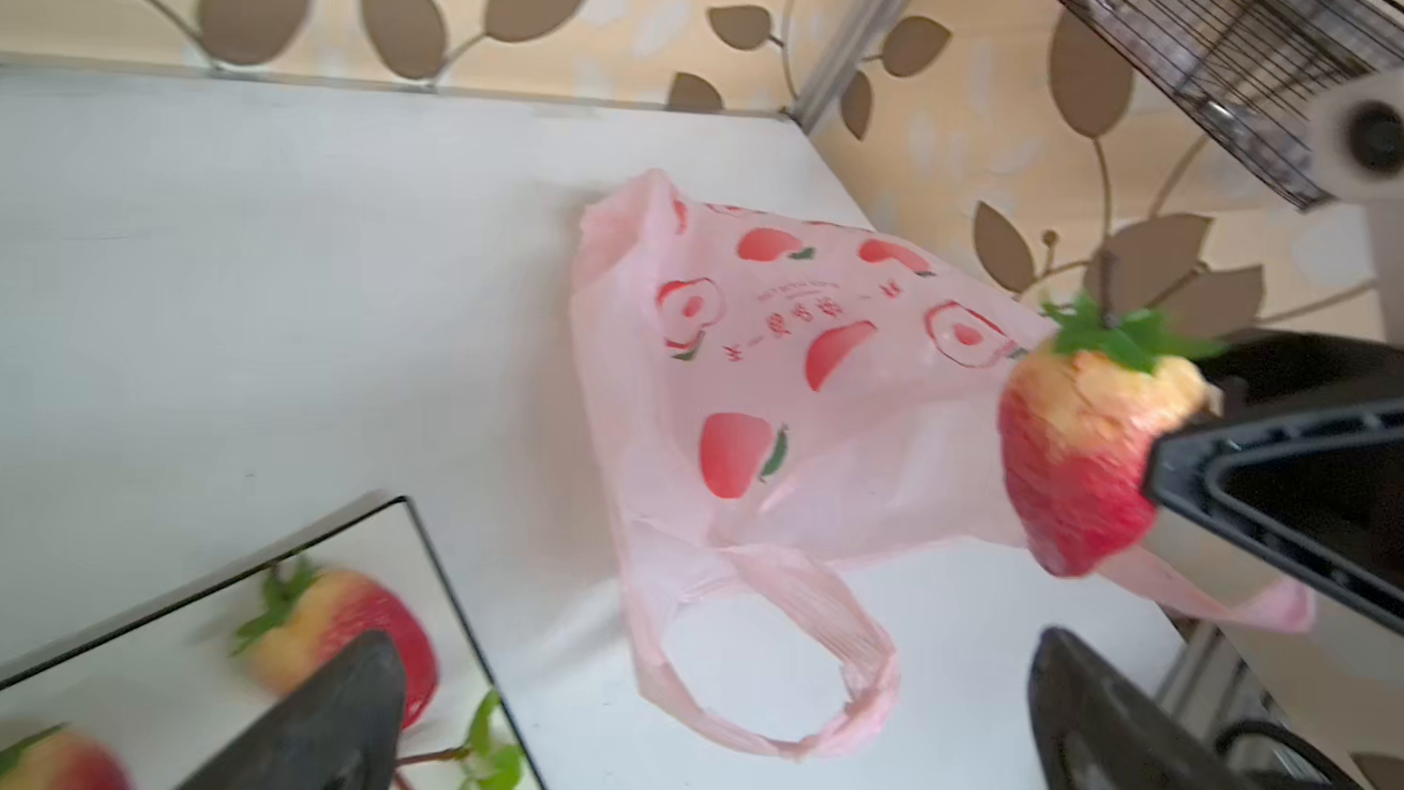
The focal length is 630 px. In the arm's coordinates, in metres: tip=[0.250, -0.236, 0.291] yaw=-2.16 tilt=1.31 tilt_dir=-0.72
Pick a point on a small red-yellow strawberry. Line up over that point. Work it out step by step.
Small red-yellow strawberry: pixel (1105, 388)
Spot straight below the gripper: below the image
Offset right in the image ≈ 0.103 m
Offset up in the image ≈ 0.073 m
Image right, in the arm's axes = (cos(yaw), sin(yaw)) = (cos(-2.16), sin(-2.16)) = (-0.556, -0.831)
Image up, in the arm's axes = (-sin(yaw), cos(yaw)) = (0.831, -0.556)
Move = offset right * image right + offset up * image up = 0.103 * (-0.556, -0.831) + 0.073 * (0.831, -0.556) = (0.003, -0.126) m
New position = tip + move = (0.250, -0.236) + (0.003, -0.126) = (0.253, -0.362) m
Length of the move = sqrt(0.003^2 + (-0.126)^2) = 0.126 m
Lined up already (within 0.02 m)? 0.126 >= 0.02, so no
